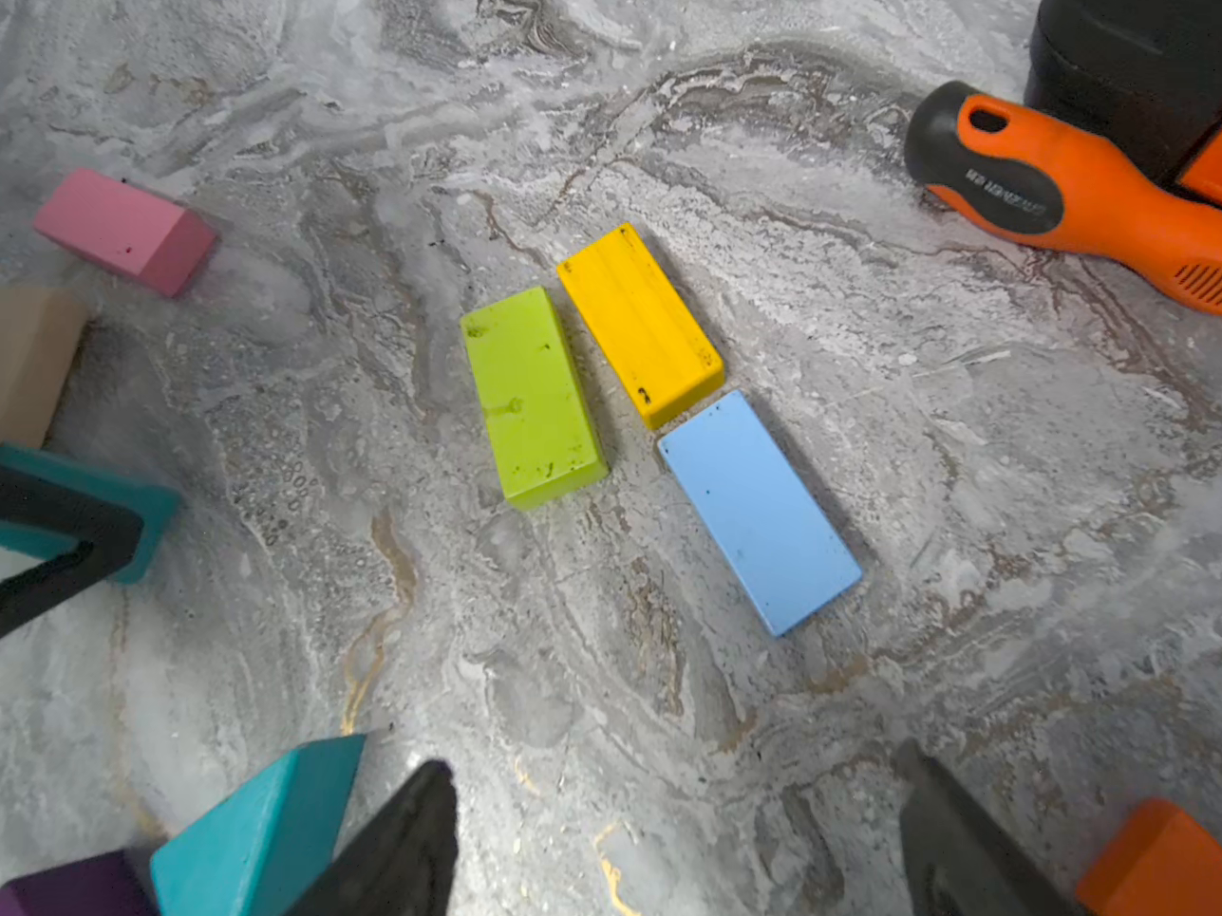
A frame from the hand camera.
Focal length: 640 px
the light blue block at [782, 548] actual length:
2.4 inches
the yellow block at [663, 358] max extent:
2.4 inches
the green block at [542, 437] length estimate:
2.4 inches
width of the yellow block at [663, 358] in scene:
1.1 inches
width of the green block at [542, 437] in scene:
1.2 inches
